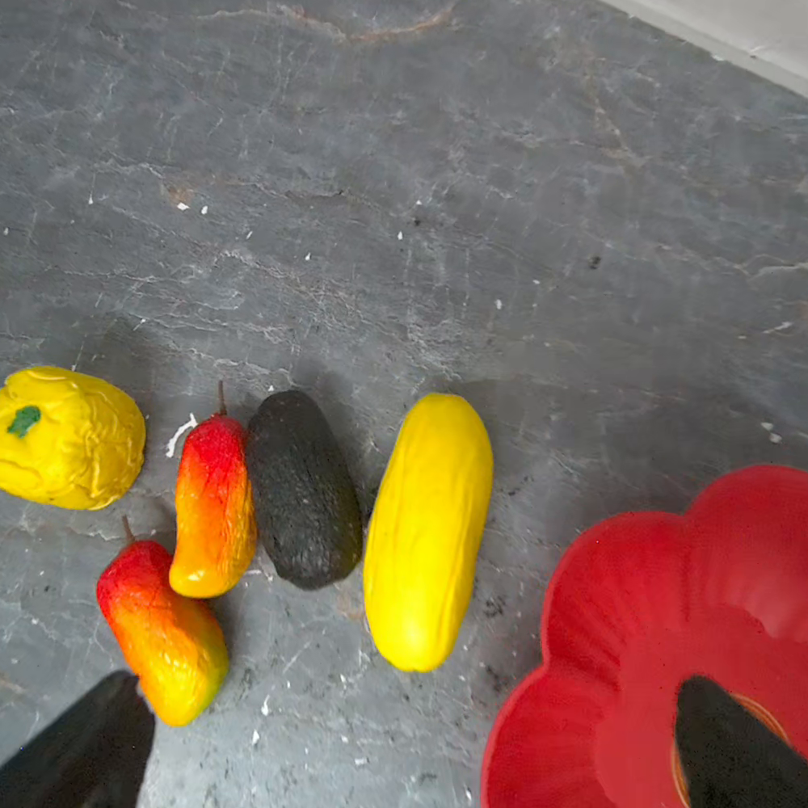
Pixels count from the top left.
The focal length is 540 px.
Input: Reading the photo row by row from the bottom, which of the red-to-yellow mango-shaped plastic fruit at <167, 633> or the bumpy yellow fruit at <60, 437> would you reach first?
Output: The red-to-yellow mango-shaped plastic fruit.
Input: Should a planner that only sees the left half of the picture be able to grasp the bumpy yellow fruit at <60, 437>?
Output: Yes.
